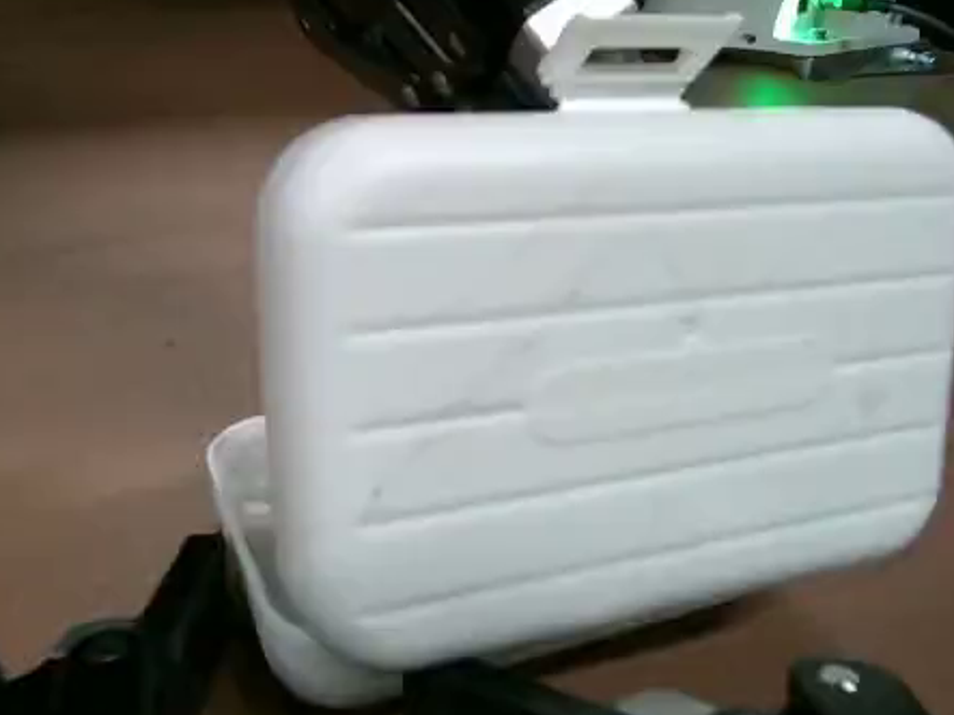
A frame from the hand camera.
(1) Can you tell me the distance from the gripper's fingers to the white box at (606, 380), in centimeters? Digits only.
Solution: 7.7
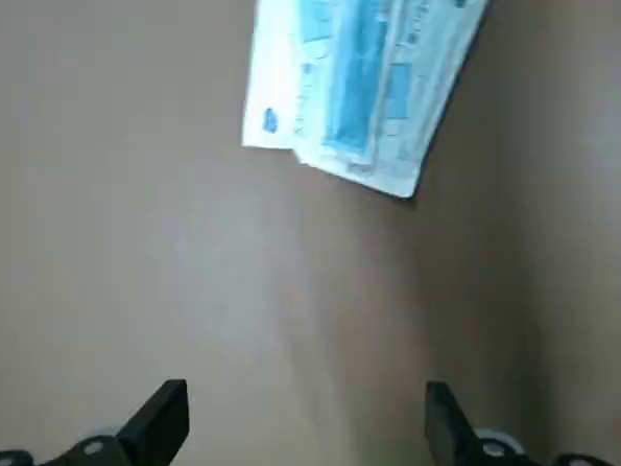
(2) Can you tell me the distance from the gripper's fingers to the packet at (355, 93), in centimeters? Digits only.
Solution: 35.8
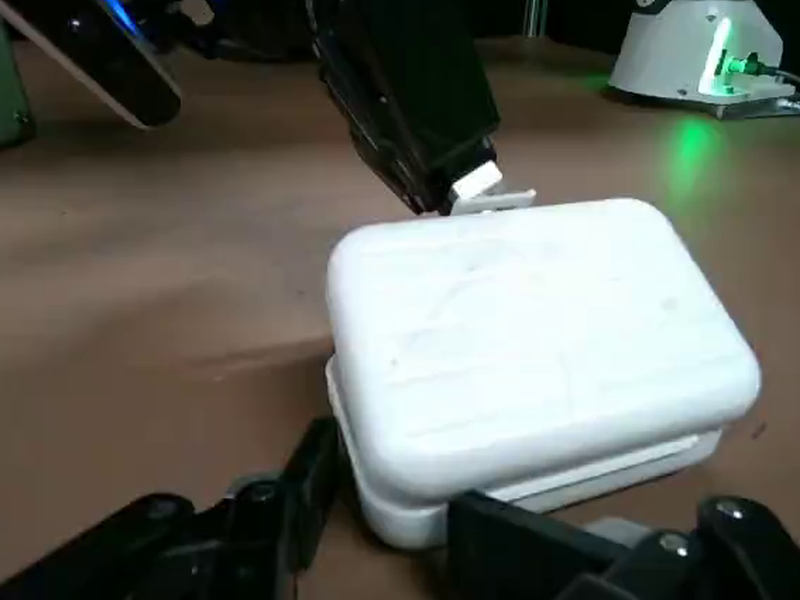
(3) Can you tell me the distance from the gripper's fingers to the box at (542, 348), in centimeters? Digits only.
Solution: 5.0
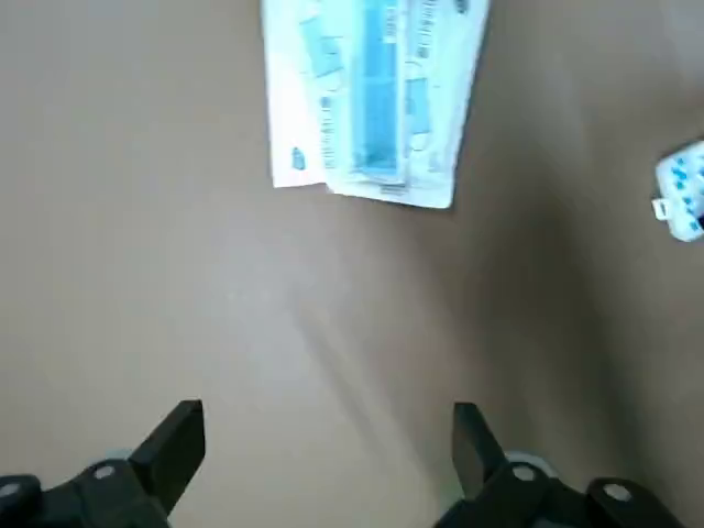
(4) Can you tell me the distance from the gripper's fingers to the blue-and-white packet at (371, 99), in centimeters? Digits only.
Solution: 38.0
